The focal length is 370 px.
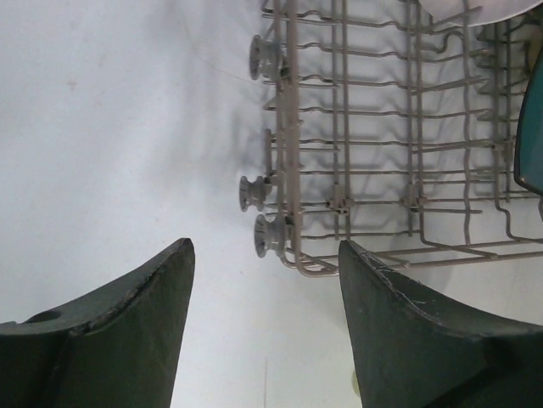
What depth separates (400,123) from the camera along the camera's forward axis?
1.217ft

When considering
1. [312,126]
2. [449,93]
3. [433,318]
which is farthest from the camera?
[449,93]

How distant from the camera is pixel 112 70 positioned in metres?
0.30

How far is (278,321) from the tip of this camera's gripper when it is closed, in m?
0.22

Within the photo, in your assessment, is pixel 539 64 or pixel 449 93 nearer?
pixel 539 64

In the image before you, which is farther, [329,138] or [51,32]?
[329,138]

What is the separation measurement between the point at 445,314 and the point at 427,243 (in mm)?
331

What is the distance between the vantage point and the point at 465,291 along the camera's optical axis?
403 millimetres

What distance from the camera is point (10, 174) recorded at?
0.28 metres

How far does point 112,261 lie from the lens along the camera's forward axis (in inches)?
11.86

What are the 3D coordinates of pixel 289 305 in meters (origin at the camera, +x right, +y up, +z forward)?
(0.017, -0.096, 0.346)

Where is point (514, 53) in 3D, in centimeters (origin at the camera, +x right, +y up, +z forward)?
(27.3, 16.9, 40.7)

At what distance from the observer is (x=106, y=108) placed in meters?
0.30

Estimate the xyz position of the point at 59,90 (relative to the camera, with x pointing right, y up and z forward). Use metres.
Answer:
(-0.168, 0.090, 0.286)

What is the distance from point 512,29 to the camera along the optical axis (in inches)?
15.94

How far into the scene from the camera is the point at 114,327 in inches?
2.93

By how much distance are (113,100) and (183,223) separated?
11.6 centimetres

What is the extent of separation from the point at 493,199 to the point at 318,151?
0.22 meters

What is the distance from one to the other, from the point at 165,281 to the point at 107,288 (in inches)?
0.70

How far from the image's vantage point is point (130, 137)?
302 mm

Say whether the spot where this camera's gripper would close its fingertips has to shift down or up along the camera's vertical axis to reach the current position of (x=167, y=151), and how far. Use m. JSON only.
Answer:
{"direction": "up", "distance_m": 0.063}

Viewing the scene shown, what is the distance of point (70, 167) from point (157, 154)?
68mm

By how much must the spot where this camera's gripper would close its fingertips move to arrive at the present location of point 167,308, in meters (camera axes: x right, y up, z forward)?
(-0.028, -0.014, -0.038)

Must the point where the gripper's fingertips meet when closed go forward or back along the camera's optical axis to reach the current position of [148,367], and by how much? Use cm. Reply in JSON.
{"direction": "back", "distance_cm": 5.6}

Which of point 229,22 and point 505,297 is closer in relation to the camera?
point 229,22

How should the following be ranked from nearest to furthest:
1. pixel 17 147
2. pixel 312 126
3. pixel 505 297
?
pixel 17 147 → pixel 312 126 → pixel 505 297

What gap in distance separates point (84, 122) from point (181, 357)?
21.5 cm
